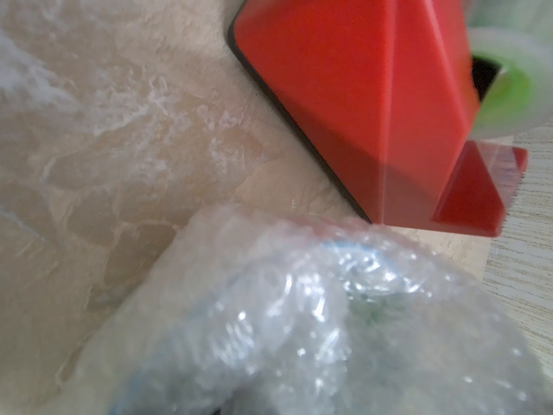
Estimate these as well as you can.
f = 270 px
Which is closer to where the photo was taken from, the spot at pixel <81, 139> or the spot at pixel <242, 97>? The spot at pixel <81, 139>.
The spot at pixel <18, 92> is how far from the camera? 6.1cm.
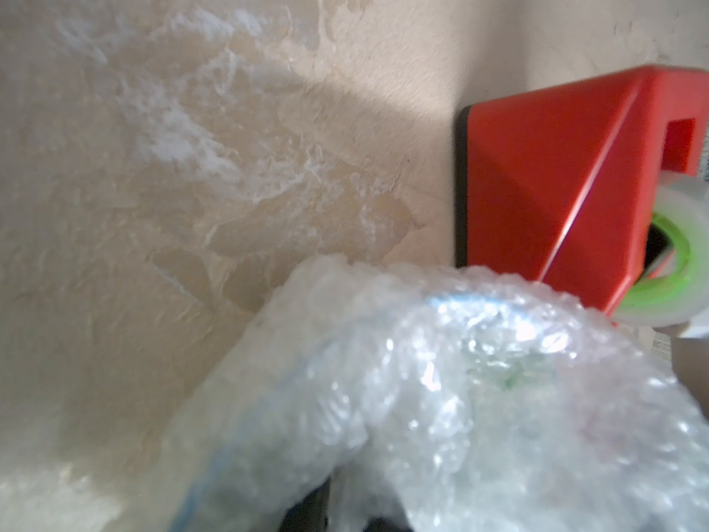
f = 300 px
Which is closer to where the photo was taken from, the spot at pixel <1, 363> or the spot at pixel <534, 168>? The spot at pixel <1, 363>.
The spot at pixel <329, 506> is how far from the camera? 7.5cm.
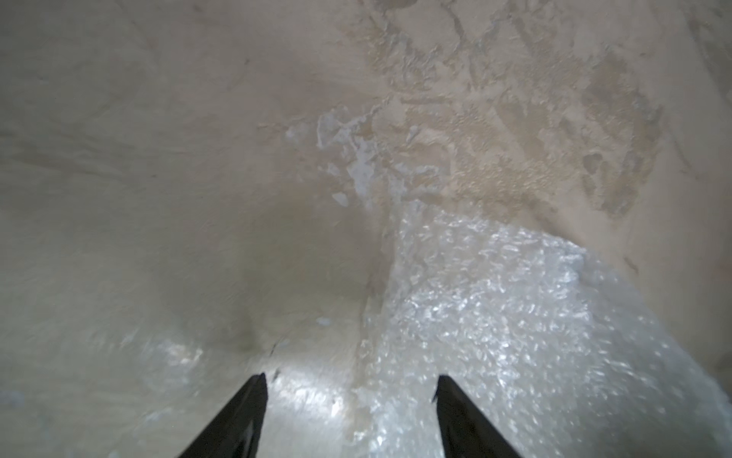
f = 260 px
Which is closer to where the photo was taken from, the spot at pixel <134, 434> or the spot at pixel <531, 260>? The spot at pixel <134, 434>.
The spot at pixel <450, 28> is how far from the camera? 12.1cm.
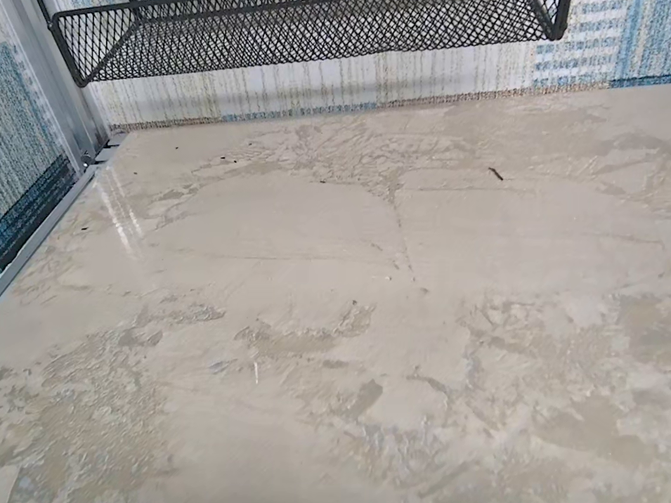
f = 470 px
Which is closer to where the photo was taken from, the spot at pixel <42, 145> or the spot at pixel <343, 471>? The spot at pixel <343, 471>.
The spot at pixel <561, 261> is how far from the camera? 24.7cm.
